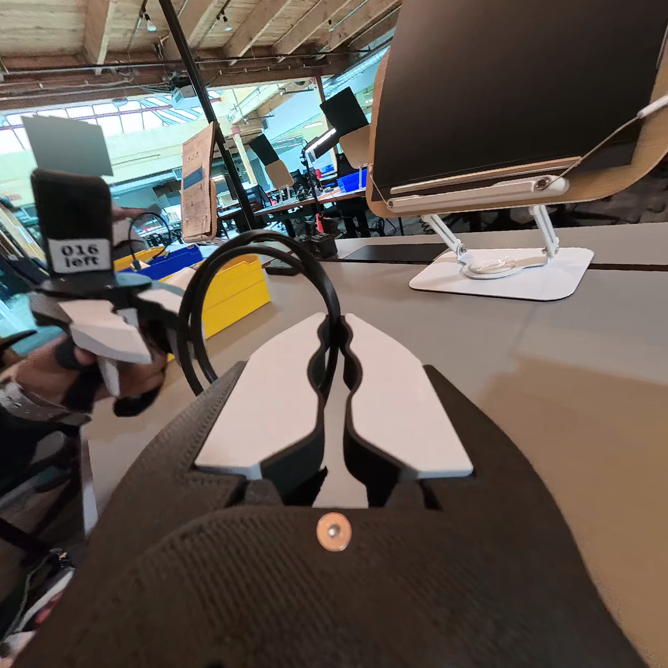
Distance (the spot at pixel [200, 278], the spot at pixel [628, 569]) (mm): 262
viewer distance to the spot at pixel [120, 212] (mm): 1491
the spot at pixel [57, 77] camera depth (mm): 4252
